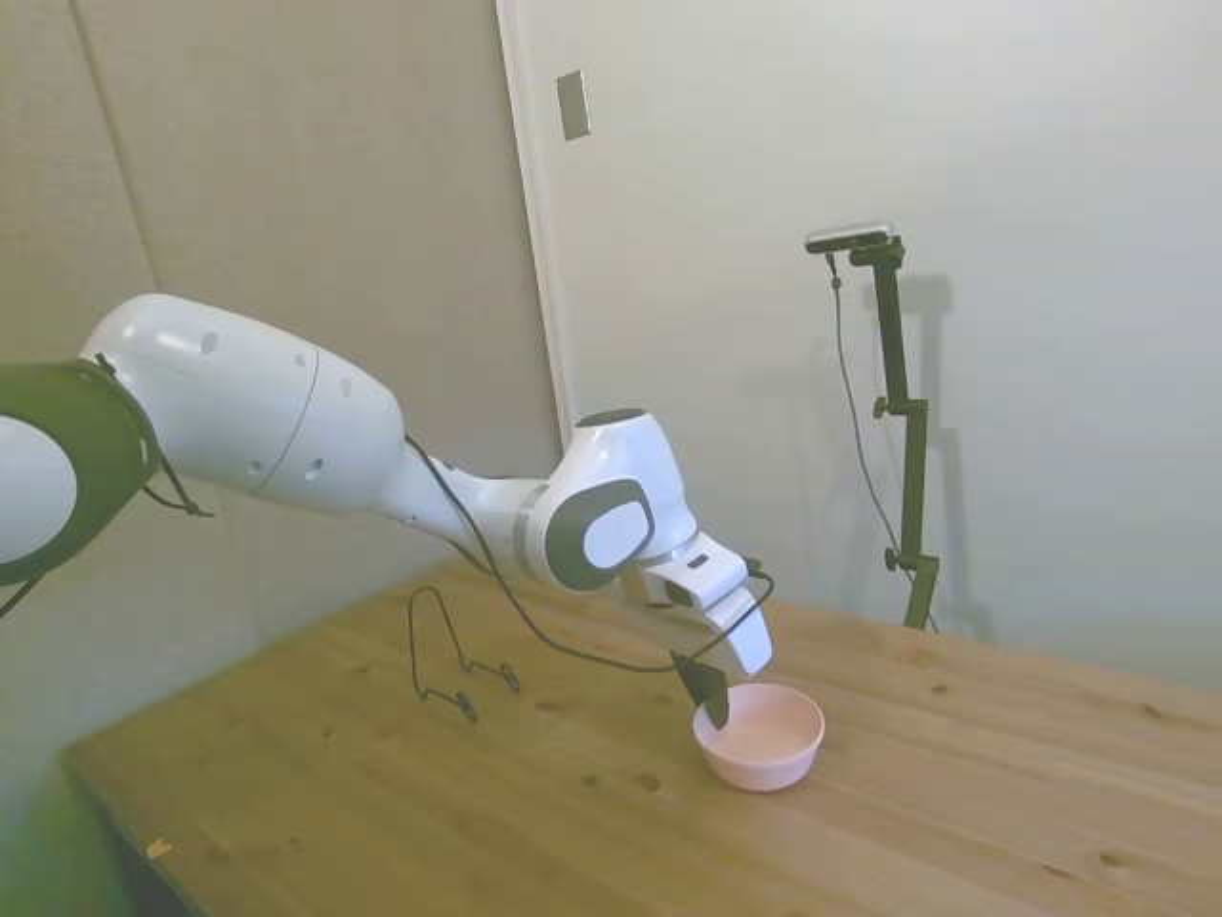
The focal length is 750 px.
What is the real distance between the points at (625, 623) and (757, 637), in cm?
18.6
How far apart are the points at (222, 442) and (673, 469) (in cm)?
37.2
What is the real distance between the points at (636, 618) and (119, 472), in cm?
51.6
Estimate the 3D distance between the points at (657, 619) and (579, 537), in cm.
19.3
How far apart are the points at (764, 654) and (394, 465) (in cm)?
36.4
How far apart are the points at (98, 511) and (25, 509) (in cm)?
3.2
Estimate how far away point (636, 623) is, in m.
0.788
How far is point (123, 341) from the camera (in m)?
0.412
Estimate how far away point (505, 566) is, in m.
0.663
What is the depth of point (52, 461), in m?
0.343
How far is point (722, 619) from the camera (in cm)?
65.0
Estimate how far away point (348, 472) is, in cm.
48.1
